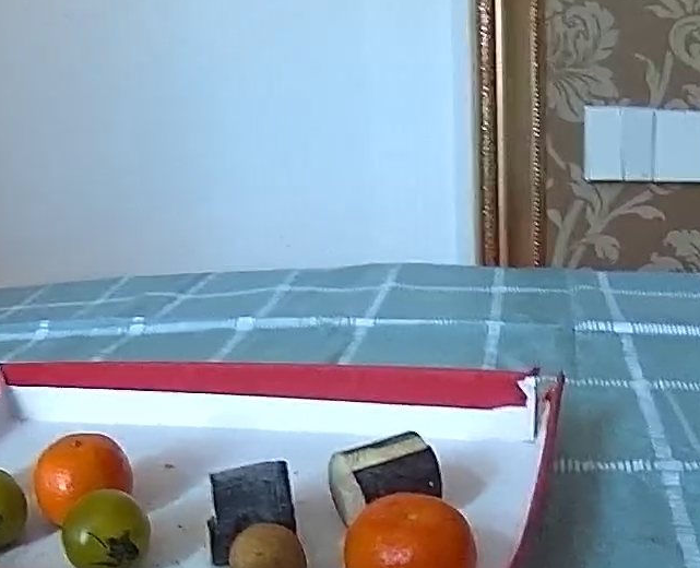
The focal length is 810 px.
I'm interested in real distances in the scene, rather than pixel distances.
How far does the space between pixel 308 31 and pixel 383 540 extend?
2.685 feet

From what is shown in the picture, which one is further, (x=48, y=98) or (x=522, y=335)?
(x=48, y=98)

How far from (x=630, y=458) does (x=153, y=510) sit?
220 mm

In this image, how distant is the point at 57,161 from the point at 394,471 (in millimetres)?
815

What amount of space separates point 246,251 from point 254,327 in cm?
43.2

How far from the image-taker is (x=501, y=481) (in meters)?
0.341

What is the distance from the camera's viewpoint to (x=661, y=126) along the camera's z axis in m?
0.930

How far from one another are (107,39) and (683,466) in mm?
853

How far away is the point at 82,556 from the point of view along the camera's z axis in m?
0.281

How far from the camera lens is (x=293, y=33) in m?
0.968

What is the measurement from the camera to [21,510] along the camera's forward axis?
315 mm

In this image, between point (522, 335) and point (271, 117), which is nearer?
point (522, 335)

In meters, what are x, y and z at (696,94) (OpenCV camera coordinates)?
(0.412, -0.249, 0.927)

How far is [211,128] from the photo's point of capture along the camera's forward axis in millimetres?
986

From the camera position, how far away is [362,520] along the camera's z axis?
0.264 m

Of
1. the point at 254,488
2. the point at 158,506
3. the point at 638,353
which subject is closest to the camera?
the point at 254,488

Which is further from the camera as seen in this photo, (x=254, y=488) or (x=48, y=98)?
(x=48, y=98)

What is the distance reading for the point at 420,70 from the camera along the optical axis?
0.987 m

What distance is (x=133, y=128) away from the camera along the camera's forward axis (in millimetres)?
980

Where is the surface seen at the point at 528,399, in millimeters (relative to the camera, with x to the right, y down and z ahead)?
(83, 53, 375)

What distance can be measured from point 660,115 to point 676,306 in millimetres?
424

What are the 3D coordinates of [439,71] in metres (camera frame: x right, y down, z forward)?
(0.103, -0.266, 0.988)

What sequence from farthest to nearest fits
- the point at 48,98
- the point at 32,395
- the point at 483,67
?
the point at 48,98, the point at 483,67, the point at 32,395
